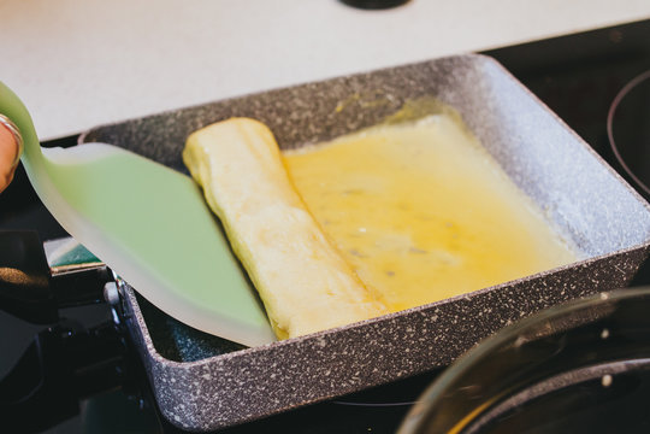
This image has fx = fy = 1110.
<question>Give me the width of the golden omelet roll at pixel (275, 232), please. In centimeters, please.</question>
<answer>4.0 cm</answer>
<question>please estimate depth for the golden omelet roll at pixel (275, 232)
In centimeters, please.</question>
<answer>53.9 cm</answer>
